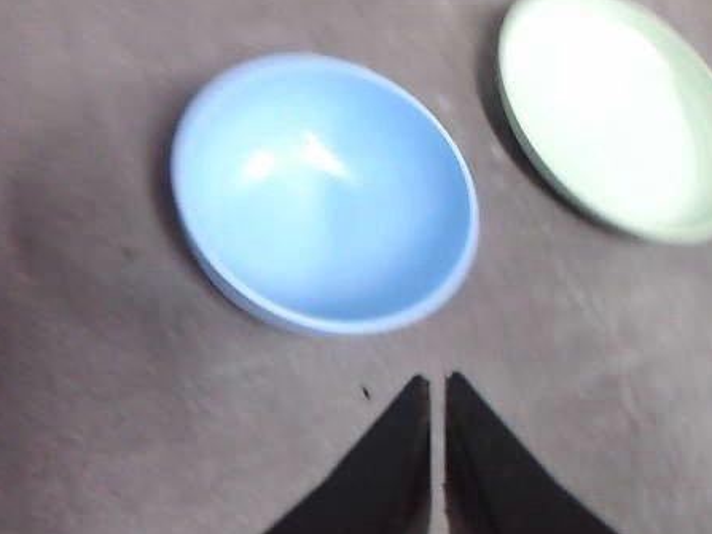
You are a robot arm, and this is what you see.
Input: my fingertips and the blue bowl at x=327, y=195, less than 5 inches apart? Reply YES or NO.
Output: NO.
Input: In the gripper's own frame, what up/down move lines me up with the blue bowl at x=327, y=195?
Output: Down: 1.7 inches.
